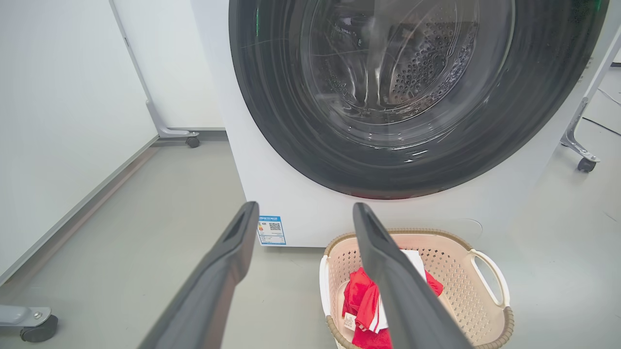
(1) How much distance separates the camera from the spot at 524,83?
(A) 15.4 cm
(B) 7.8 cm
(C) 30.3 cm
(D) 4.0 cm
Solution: (C) 30.3 cm
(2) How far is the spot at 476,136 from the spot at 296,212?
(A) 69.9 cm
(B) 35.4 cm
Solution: (B) 35.4 cm
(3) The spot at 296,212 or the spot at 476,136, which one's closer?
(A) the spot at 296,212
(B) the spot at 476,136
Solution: (B) the spot at 476,136
